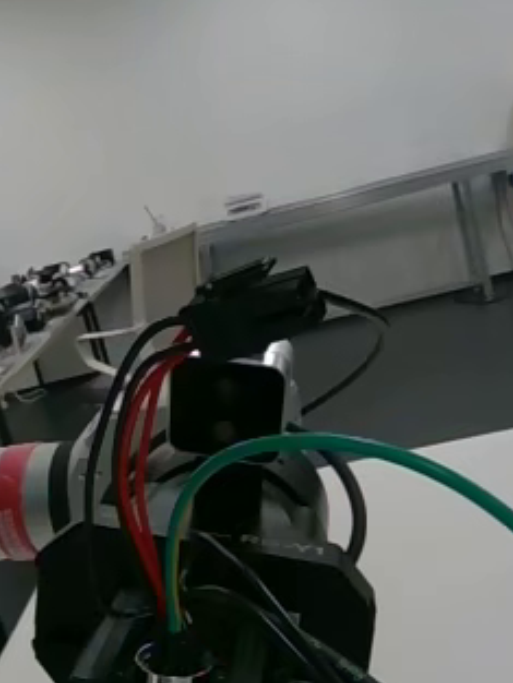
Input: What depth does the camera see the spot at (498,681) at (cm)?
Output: 68.0 cm.
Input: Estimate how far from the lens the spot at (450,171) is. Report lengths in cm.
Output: 458.7 cm.
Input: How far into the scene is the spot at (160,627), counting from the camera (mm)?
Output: 253 mm.
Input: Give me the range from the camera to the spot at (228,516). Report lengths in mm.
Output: 324 mm.
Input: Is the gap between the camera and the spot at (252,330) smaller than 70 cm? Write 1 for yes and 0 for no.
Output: 1
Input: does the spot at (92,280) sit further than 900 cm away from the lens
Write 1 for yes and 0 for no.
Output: 0
